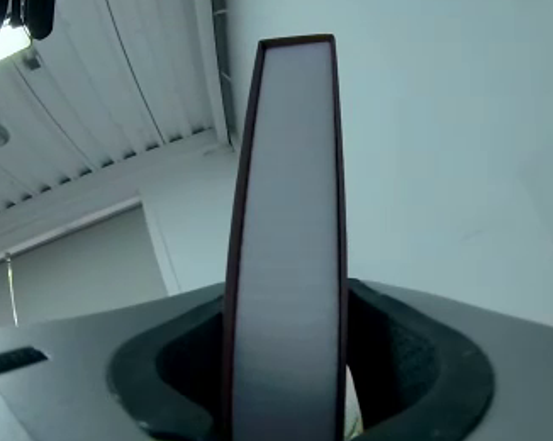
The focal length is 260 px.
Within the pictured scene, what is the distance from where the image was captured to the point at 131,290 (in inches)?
87.22

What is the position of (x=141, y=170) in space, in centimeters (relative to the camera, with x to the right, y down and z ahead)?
(-142.0, -46.7, 251.5)

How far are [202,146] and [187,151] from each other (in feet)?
0.560

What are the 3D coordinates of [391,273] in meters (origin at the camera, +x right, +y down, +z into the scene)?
(0.457, 0.232, 1.008)

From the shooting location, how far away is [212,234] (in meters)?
2.305

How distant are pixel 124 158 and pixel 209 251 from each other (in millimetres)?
1307

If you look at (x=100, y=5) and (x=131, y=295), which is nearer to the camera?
(x=100, y=5)

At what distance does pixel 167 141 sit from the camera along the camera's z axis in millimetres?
2474

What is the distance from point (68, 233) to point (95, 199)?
48.2cm

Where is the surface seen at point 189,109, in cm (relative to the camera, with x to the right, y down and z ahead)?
(-86.0, -102.4, 223.4)

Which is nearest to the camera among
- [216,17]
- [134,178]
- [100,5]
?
[100,5]

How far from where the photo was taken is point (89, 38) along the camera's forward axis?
1235mm

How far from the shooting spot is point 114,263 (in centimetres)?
230.4

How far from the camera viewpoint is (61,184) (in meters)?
2.266

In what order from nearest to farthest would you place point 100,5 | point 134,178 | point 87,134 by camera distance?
point 100,5 → point 87,134 → point 134,178

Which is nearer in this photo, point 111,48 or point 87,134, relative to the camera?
point 111,48

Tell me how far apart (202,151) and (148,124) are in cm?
63.1

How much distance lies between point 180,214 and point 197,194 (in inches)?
10.00

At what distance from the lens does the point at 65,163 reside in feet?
6.758

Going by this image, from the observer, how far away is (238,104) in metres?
2.067

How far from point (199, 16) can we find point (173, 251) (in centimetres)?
190.1

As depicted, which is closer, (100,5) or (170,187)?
(100,5)

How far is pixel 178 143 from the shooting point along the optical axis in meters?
2.577
